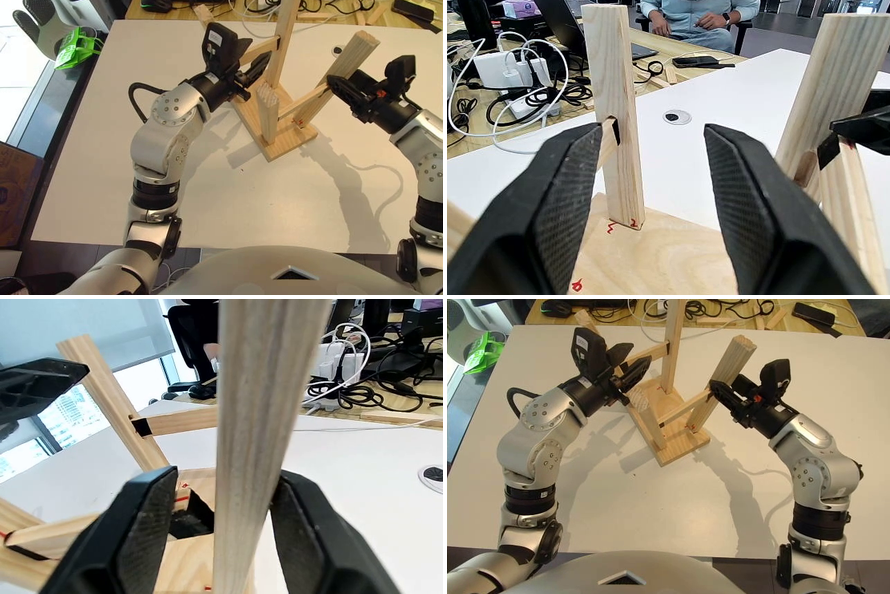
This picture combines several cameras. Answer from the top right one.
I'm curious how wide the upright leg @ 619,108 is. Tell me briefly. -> Just about 30 millimetres.
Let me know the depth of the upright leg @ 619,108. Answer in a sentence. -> It's about 173 millimetres away.
